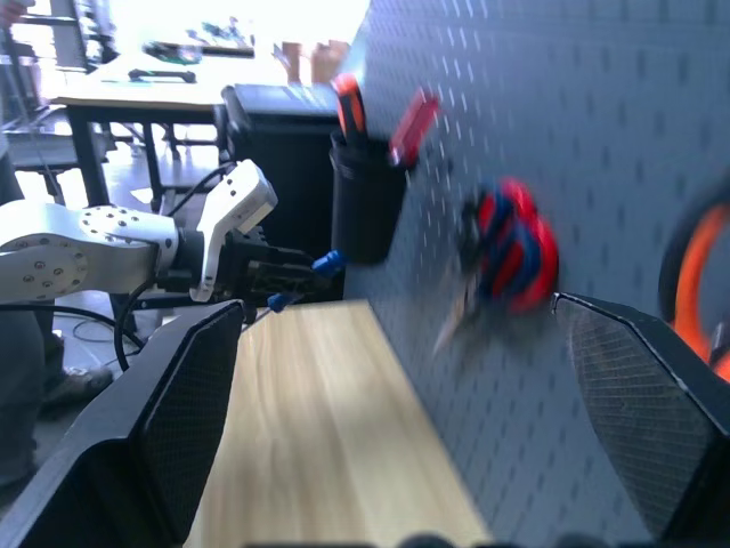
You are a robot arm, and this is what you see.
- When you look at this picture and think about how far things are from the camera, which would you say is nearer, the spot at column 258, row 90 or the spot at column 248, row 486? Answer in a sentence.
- The spot at column 248, row 486 is closer.
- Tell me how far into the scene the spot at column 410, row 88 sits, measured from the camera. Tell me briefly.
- 0.468 m.
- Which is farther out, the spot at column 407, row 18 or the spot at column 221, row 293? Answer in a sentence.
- The spot at column 407, row 18 is deeper.
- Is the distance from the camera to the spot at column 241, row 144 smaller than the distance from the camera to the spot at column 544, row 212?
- no
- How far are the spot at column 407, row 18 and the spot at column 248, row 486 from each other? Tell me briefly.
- Roughly 0.481 m.
